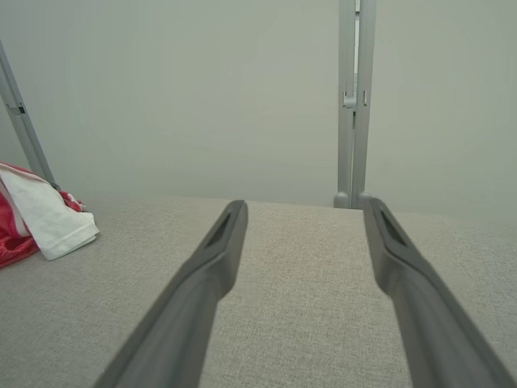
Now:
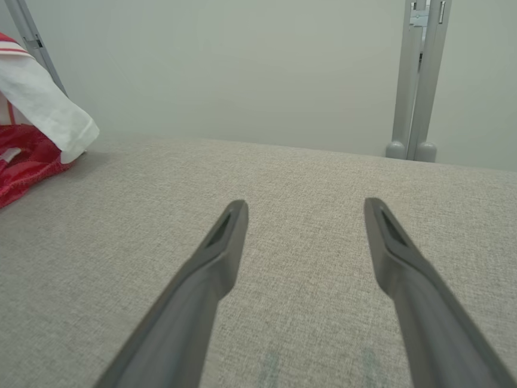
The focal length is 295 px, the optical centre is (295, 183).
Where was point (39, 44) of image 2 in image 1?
[22, 111]
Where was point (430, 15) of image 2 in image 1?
[357, 99]
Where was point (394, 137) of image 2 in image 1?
[339, 189]
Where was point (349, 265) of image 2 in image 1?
[297, 277]
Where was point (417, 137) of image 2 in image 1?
[357, 187]
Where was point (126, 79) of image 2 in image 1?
[108, 143]
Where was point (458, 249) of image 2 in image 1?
[364, 263]
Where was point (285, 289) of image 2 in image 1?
[258, 294]
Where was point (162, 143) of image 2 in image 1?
[153, 201]
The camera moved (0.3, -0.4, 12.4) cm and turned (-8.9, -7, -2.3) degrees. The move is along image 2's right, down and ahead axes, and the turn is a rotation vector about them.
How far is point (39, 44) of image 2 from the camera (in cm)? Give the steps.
Match in image 1: (22, 111)
Lens distortion: too large to triangulate
Estimated depth: about 73.0 cm
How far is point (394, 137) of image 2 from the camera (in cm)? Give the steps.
Match in image 1: (339, 189)
Lens distortion: small
Without the rotation = (339, 189) rotated by (8.9, 7, 2.3) degrees = (378, 145)
Shift in x = 378 - 394 = -16 px
Pixels from centre = 378 - 295 = 83 px
Depth = (focal length * move right - pixels from centre * move ahead) / shift = (295 * 0.3 - 83 * 12.4) / (-16) = (88.5 - 1029.2) / (-16) = -940.7 / (-16) = 58.8 cm
